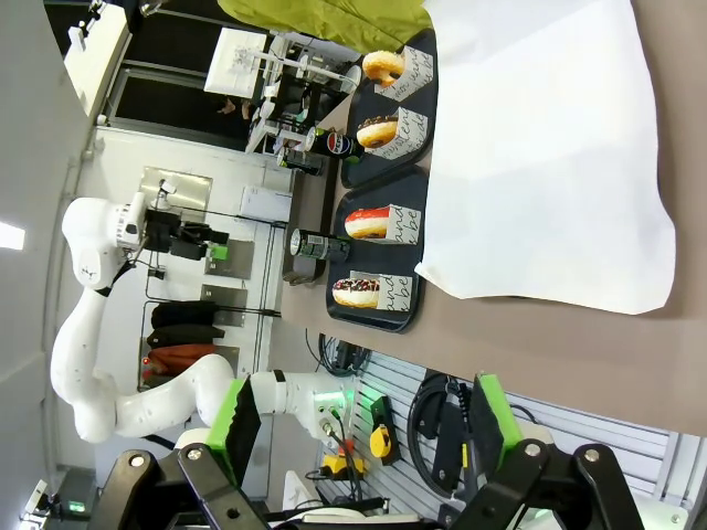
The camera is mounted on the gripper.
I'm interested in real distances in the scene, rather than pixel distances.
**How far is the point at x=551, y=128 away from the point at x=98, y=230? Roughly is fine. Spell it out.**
Seven hundred six millimetres.

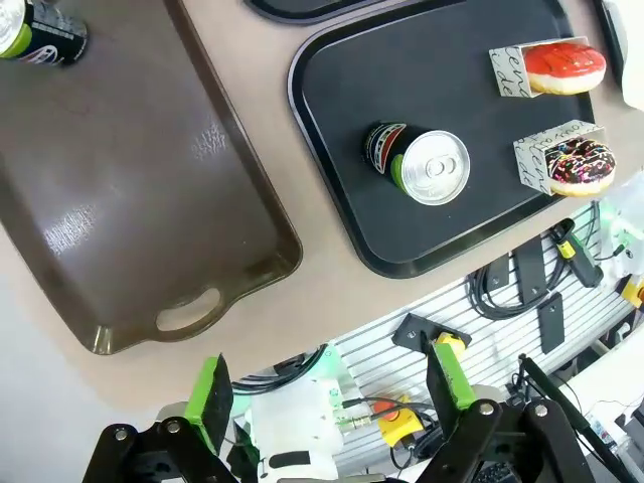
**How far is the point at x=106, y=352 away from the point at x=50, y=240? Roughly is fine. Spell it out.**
One hundred forty-three millimetres.

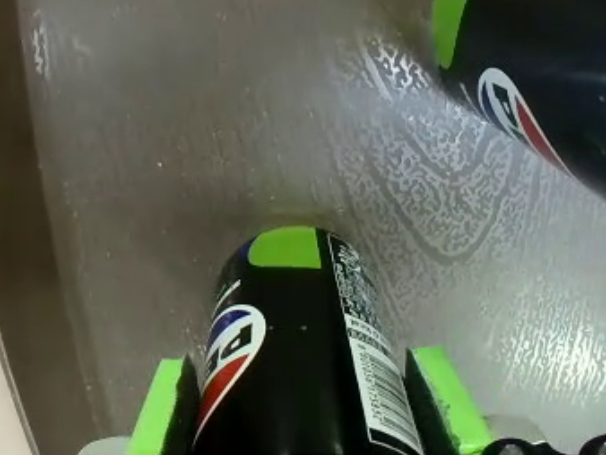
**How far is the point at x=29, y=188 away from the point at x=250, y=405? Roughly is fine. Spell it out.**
One hundred eighteen millimetres.

